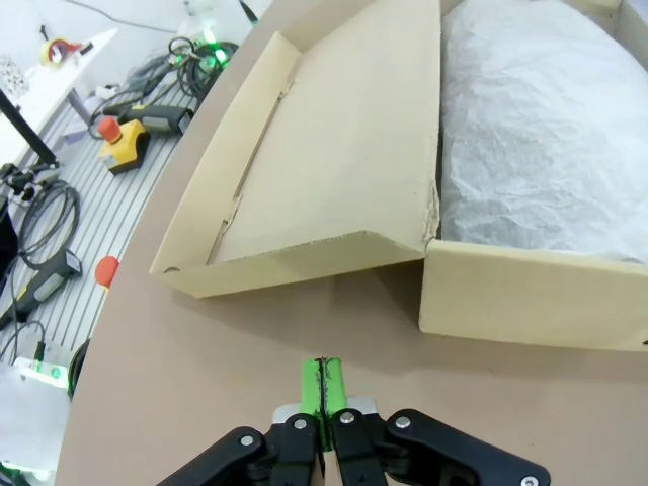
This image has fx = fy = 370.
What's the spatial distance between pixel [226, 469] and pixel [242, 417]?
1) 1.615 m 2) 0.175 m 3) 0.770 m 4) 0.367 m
2
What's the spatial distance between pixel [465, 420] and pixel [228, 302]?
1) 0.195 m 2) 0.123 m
1
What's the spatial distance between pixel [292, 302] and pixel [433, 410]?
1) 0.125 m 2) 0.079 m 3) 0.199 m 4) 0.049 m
1
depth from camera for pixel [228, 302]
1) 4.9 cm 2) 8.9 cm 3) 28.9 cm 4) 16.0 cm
3
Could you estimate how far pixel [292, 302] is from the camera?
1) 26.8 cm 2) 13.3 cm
1
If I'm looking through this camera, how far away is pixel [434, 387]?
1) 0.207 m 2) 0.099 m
1
